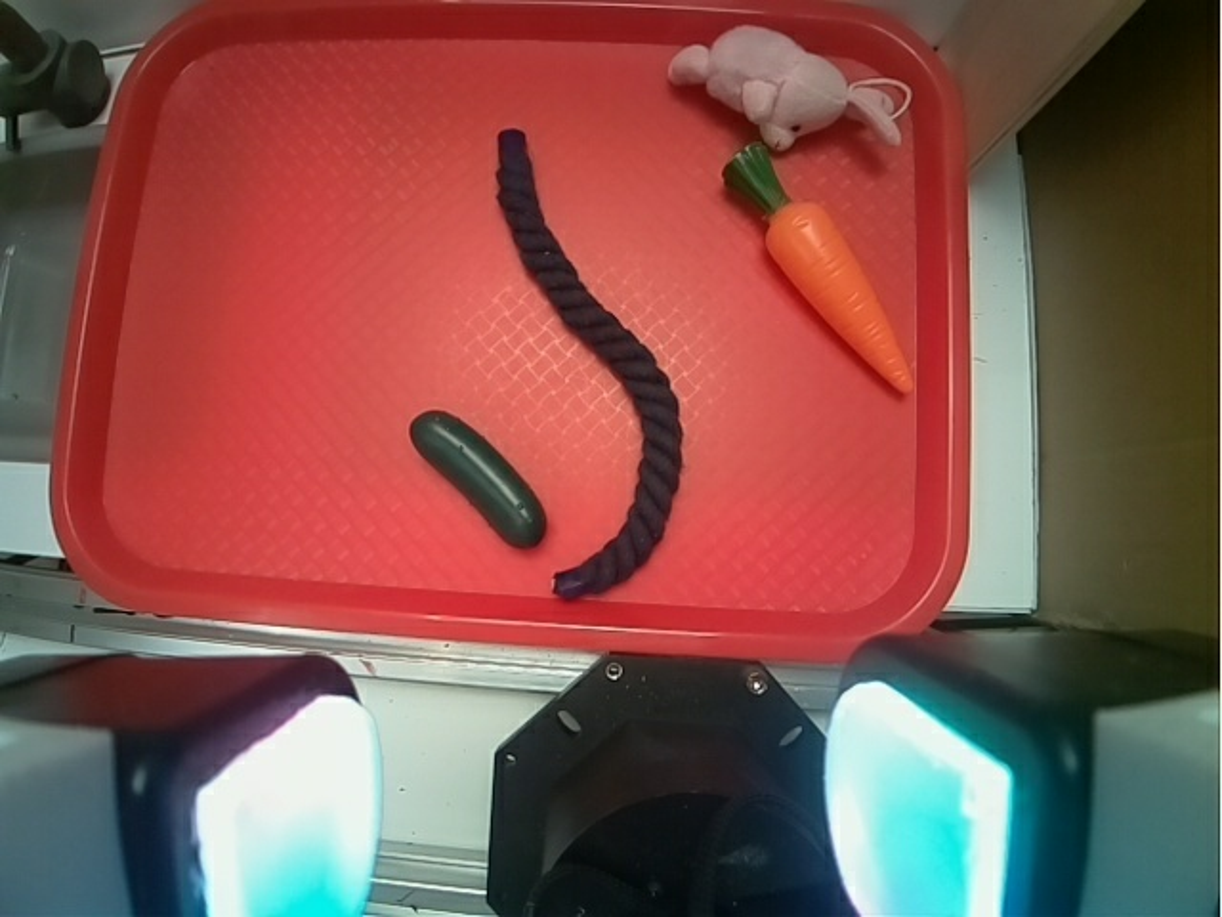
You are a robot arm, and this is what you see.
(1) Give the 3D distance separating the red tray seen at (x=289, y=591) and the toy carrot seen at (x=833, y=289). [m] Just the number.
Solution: 0.277
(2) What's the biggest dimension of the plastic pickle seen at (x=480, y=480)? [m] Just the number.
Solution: 0.075
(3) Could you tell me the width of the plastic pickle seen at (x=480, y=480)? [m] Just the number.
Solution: 0.023
